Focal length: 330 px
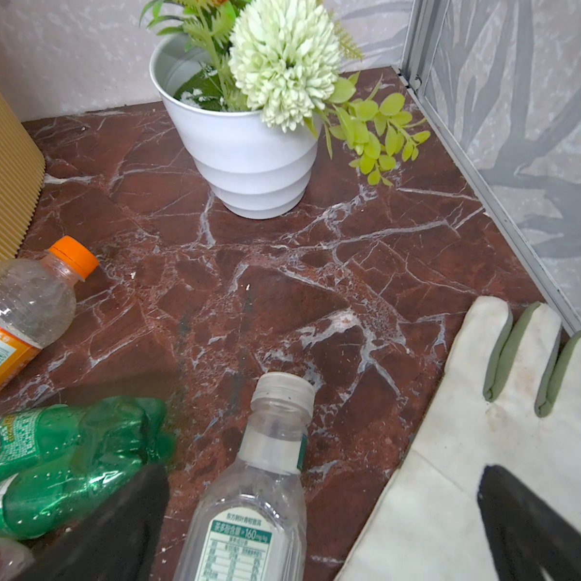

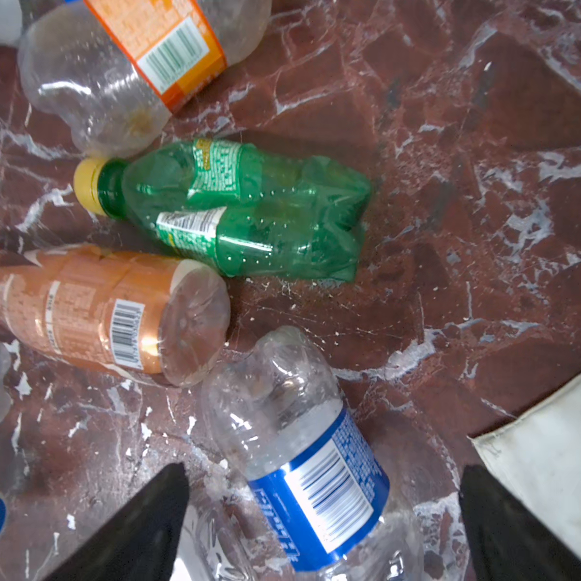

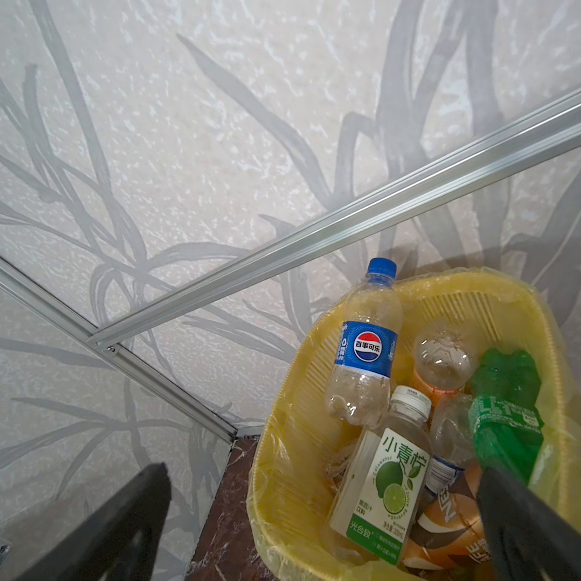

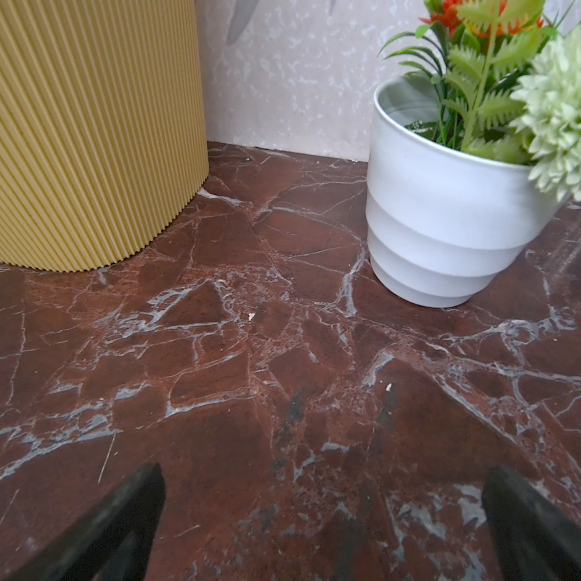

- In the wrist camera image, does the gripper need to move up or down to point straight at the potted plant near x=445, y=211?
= up
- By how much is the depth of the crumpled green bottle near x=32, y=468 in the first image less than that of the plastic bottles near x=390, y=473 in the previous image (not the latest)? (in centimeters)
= 12.3
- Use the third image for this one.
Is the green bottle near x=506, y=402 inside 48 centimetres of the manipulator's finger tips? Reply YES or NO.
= YES
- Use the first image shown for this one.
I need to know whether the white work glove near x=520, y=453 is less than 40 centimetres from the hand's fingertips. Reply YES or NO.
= YES
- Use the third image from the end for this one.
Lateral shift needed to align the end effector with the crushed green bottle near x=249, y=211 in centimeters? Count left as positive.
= 3.1
